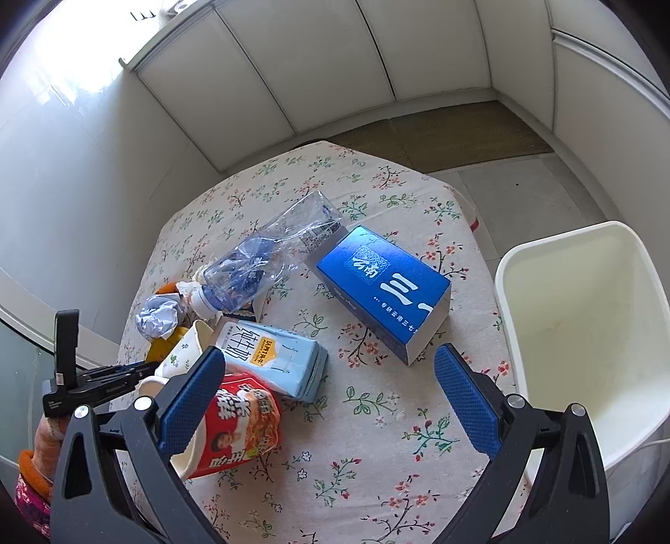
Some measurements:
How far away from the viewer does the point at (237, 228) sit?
36.3 cm.
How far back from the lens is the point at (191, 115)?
74.7 cm.
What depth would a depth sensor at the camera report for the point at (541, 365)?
24.6 cm.
